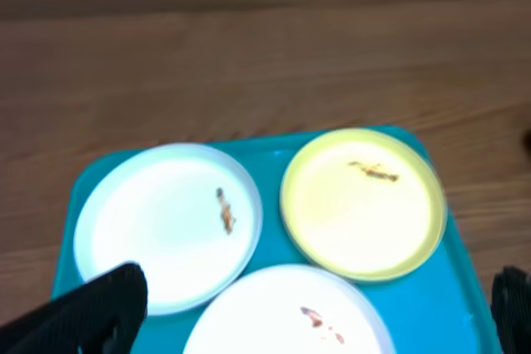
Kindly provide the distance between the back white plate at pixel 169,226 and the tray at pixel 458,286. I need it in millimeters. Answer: 319 millimeters.
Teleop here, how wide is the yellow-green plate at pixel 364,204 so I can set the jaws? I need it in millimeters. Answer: 189 millimeters.
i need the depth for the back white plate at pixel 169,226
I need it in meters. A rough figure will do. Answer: 0.39 meters.
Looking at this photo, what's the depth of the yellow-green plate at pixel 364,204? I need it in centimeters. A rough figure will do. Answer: 43 centimeters.
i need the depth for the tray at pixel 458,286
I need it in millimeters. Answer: 385 millimeters.
